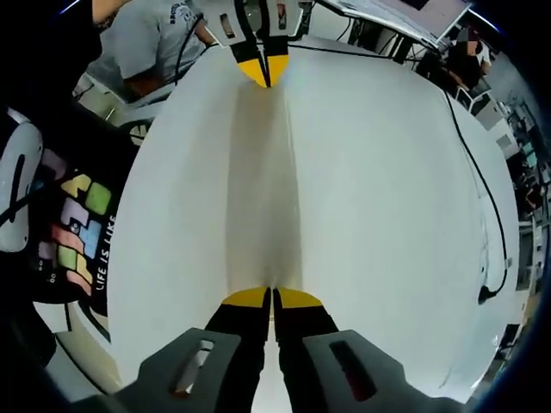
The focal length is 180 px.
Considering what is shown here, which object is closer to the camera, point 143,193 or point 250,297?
point 250,297

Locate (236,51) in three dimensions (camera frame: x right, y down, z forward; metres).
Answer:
(-0.035, -0.146, 0.123)

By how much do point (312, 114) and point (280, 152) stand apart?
7.2 centimetres

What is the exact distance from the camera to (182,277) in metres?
0.15

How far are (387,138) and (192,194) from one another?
24.2 cm

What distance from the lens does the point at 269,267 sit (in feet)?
0.45

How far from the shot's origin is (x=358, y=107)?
8.06 inches

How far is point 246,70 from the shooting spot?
0.14m

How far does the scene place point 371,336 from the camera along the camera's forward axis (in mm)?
128

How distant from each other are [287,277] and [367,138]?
180mm

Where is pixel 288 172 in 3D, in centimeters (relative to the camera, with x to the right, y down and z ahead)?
(1.5, -3.2, 17.4)

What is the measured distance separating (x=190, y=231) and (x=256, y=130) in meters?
0.13

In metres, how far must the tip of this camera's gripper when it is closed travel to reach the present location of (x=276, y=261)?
0.02

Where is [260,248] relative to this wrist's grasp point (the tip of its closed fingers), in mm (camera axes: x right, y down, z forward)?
(-22, -20, 20)

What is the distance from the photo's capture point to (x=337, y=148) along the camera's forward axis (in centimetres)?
18.4

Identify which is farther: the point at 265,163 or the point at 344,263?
the point at 265,163

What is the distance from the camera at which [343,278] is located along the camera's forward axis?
0.15 m

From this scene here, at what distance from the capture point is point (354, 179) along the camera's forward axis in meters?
0.17

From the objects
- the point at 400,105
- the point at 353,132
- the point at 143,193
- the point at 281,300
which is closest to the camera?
the point at 281,300

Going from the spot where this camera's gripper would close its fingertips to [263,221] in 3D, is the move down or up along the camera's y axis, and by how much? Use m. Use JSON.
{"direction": "up", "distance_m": 0.041}

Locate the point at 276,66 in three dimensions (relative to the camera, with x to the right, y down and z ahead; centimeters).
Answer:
(0.4, -14.0, 14.5)

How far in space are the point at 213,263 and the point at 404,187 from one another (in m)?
0.22

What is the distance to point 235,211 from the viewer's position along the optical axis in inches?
6.46

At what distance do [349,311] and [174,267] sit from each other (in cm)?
17.0

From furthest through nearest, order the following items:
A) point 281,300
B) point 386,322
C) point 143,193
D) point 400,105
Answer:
point 400,105
point 143,193
point 386,322
point 281,300

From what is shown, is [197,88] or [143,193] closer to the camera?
[143,193]

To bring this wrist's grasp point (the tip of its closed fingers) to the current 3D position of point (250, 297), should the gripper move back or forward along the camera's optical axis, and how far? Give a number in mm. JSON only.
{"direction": "back", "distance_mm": 40}
